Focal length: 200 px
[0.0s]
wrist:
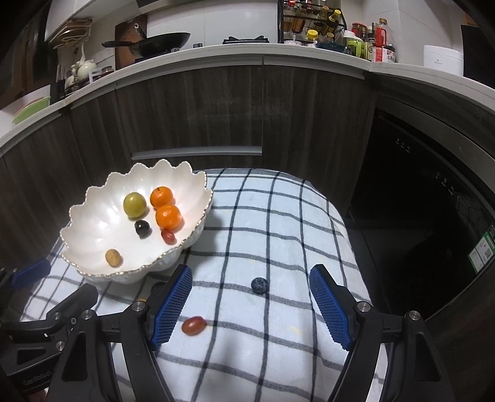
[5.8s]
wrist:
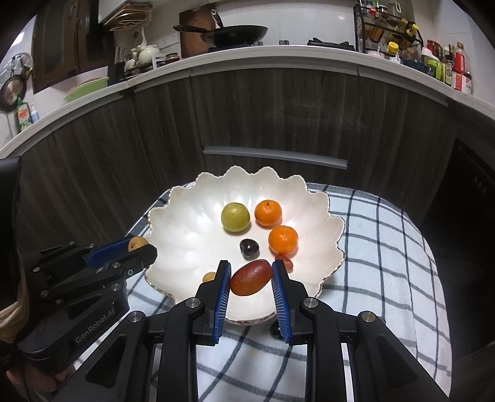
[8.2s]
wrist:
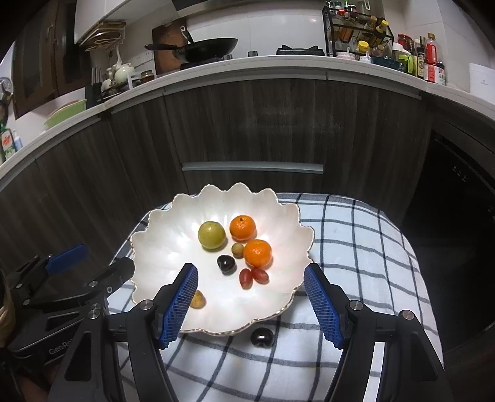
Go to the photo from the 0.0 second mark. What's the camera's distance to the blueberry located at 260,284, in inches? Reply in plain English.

Estimated at 8.7 in.

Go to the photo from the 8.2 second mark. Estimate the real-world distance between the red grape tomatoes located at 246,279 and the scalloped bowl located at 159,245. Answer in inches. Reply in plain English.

approx 6.6 in

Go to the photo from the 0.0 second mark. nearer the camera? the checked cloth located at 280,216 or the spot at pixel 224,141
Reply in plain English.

The closer one is the checked cloth located at 280,216.

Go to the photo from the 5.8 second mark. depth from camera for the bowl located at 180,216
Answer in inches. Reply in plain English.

12.8 in.

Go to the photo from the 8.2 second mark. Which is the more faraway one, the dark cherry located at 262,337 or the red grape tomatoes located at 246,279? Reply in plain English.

The red grape tomatoes.

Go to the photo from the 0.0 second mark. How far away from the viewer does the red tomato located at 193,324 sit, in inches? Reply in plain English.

It's 7.1 in away.

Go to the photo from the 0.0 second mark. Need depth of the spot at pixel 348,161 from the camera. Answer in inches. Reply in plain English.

27.9 in from the camera.

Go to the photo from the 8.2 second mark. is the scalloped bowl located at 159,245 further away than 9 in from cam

yes

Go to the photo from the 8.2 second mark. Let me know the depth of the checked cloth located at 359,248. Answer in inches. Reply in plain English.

Roughly 11.7 in.

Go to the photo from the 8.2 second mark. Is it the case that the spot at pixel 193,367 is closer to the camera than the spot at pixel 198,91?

yes

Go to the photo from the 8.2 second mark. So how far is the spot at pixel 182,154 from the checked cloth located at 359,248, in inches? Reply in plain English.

Best guess: 29.0 in.

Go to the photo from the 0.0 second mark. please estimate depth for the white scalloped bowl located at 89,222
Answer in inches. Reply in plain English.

Around 11.3 in.

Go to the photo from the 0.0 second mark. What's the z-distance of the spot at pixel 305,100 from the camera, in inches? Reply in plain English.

It's about 23.2 in away.

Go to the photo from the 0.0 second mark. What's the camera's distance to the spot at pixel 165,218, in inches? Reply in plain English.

11.4 in, roughly.

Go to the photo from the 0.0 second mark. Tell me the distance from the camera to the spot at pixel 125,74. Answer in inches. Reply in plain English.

20.5 in.

